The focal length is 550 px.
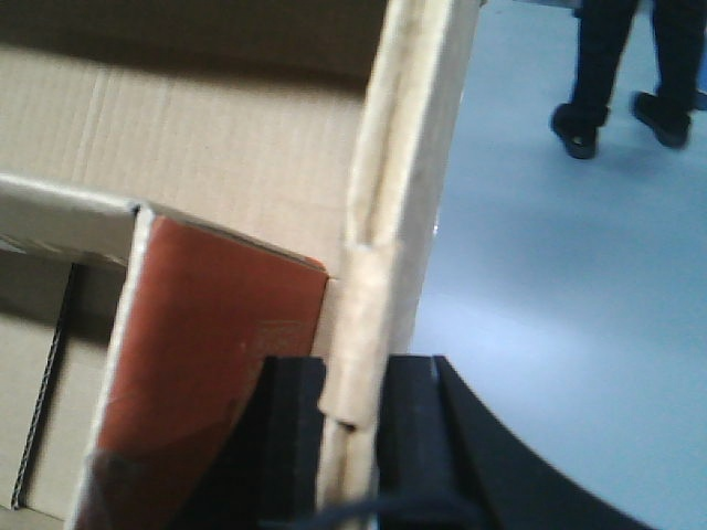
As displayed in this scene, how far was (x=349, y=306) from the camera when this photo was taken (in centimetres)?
9.7

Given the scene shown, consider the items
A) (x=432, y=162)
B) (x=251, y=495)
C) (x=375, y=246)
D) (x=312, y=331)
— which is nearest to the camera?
(x=251, y=495)

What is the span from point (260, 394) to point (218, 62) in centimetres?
23.5

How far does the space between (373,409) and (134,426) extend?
0.217 feet

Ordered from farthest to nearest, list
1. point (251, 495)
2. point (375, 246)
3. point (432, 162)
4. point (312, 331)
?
point (312, 331), point (432, 162), point (375, 246), point (251, 495)

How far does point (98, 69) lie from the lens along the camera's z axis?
0.301 metres

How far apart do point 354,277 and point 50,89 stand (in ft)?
0.918

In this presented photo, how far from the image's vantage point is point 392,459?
0.086 meters

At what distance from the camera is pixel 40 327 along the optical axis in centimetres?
28.3

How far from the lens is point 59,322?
11.12 inches

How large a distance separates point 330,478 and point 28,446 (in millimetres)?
251

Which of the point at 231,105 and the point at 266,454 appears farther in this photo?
the point at 231,105

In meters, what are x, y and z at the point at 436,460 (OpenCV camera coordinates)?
(0.013, 0.032, 0.083)

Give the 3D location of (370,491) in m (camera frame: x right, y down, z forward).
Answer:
(0.003, 0.040, 0.090)

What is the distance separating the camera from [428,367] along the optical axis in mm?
101

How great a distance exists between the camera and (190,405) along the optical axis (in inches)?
5.95

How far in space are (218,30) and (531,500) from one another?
274mm

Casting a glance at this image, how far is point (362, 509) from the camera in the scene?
84 millimetres

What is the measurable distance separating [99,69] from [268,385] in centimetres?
26.6

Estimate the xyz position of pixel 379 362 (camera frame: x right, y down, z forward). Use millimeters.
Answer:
(5, 20, 95)

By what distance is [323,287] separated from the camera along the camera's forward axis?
0.262 m

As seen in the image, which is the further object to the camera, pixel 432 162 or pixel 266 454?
pixel 432 162

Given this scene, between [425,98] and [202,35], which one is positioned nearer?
[425,98]
